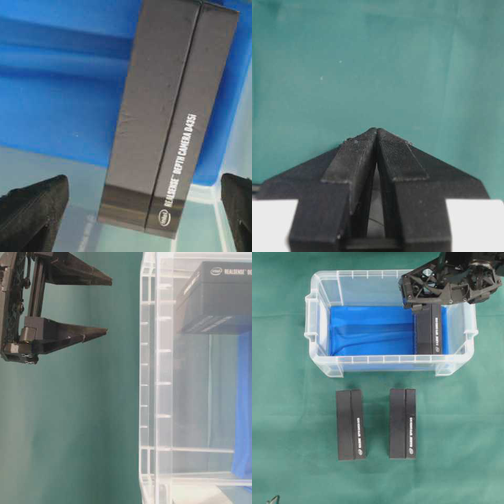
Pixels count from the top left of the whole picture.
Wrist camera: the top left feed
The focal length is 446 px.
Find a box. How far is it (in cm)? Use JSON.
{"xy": [166, 116], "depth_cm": 25.6}
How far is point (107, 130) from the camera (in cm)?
35.4
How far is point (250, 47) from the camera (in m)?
0.32
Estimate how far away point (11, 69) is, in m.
0.35
